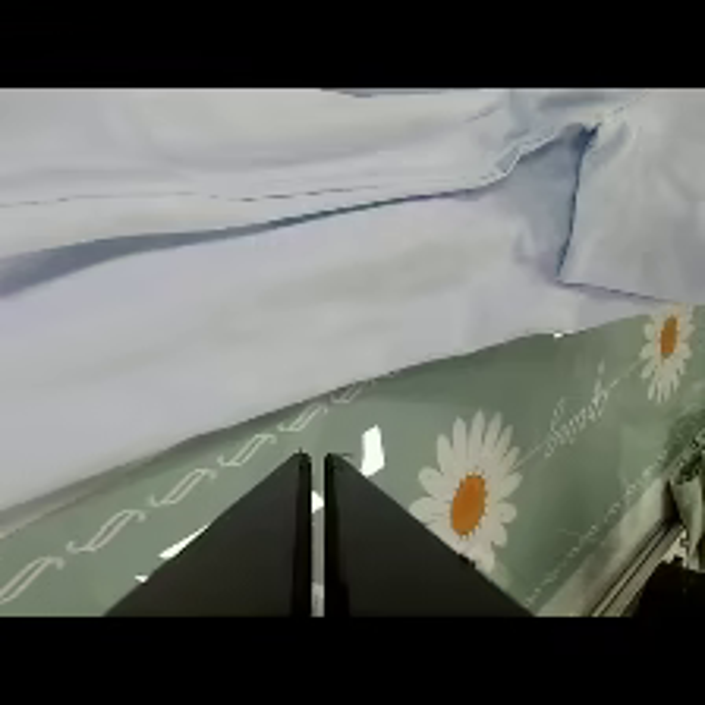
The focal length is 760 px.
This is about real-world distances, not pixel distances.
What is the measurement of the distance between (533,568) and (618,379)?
6.83 inches

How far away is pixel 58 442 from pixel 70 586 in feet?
0.187

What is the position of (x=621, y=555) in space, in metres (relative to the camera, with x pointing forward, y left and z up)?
(0.669, -0.260, -0.169)

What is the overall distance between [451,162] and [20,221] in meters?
0.244

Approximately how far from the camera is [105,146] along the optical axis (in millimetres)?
269

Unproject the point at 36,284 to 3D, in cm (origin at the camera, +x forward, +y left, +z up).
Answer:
(25.9, 10.0, 2.7)

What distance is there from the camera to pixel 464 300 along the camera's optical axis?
17.41 inches

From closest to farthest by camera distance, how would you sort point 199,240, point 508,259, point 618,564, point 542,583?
point 199,240, point 508,259, point 542,583, point 618,564

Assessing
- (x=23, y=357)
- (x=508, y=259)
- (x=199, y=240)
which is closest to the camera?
(x=23, y=357)

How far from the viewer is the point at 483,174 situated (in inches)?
17.17

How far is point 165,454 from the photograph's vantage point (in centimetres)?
30.7

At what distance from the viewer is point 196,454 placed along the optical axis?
1.047 feet

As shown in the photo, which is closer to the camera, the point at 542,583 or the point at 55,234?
the point at 55,234

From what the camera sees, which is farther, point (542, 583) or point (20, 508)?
point (542, 583)

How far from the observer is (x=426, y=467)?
0.439 meters

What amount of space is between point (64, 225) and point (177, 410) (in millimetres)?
87

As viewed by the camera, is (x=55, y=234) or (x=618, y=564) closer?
(x=55, y=234)

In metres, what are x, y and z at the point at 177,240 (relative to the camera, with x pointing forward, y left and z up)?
(0.297, 0.059, 0.049)

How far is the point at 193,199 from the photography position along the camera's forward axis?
0.981ft

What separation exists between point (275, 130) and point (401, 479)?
0.203 meters

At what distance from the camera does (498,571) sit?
0.517 m

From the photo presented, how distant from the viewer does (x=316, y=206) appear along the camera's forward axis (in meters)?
0.347

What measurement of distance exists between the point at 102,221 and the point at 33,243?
1.07 inches
